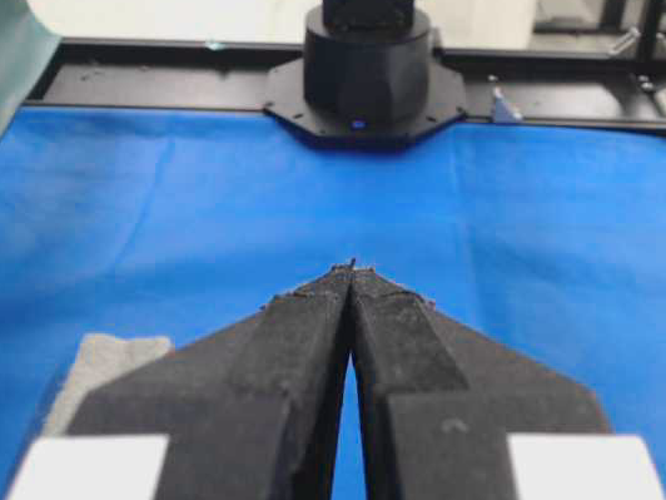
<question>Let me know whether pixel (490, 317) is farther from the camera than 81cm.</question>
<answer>No.</answer>
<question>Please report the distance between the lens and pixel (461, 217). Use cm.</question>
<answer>67.3cm.</answer>
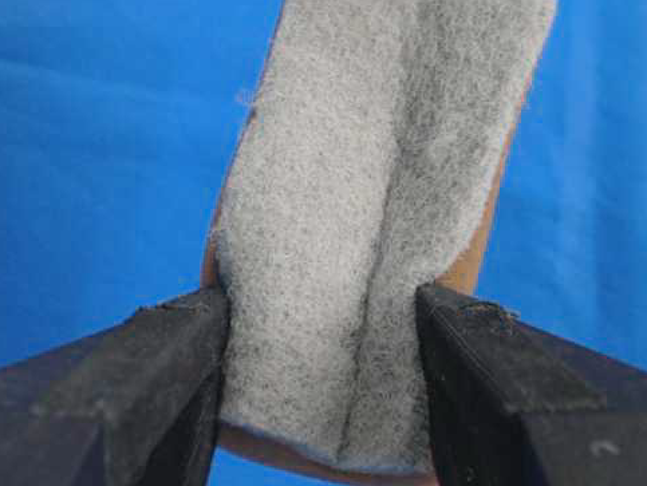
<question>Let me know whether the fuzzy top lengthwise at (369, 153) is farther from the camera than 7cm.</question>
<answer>Yes.</answer>
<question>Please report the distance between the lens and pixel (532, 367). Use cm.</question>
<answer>10.8cm.</answer>
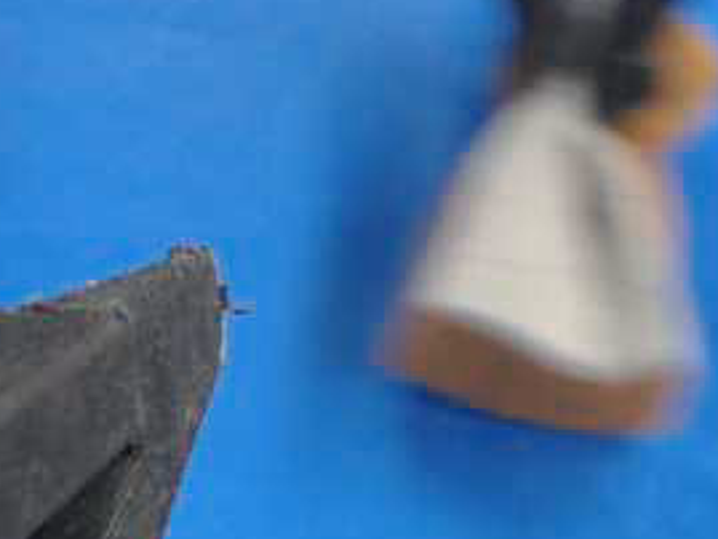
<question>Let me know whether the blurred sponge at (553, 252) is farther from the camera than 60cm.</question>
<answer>No.</answer>
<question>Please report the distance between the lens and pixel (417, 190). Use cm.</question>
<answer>38.6cm.</answer>
